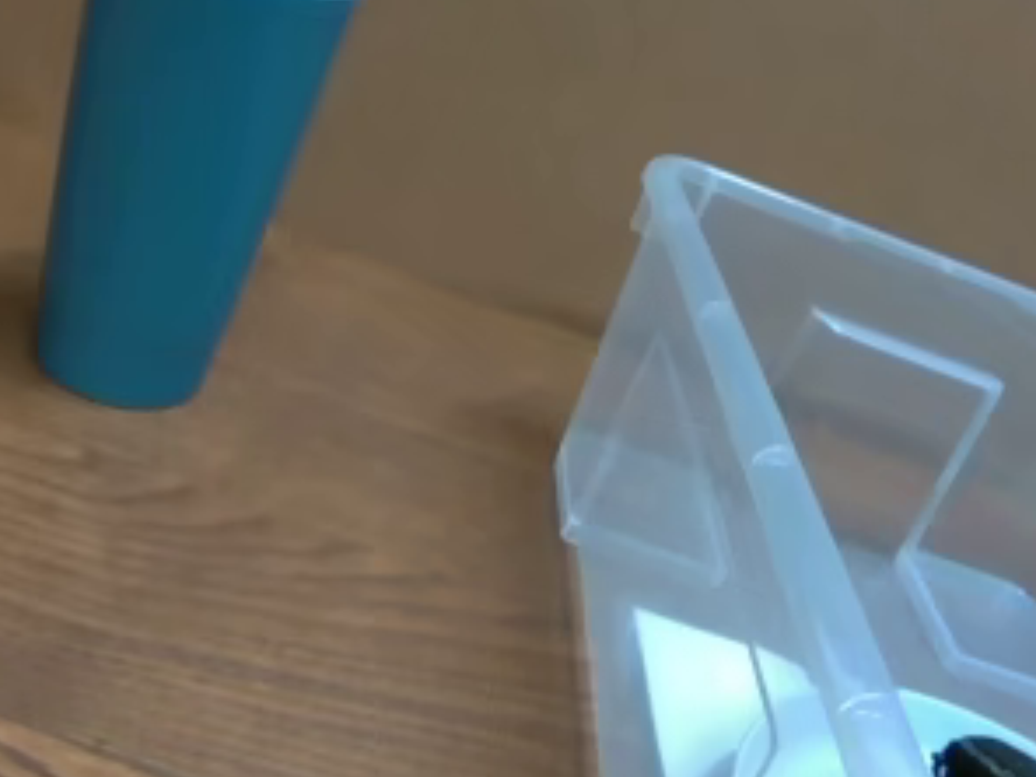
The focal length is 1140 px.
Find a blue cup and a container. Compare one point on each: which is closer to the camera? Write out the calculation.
Blue cup: pixel (222, 5), depth ~ 33.7 cm
Container: pixel (939, 509), depth ~ 51.1 cm
Compare the depths: 33.7 < 51.1
Closer: blue cup
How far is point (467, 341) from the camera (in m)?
0.571
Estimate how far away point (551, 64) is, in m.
0.563
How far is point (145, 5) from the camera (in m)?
0.343
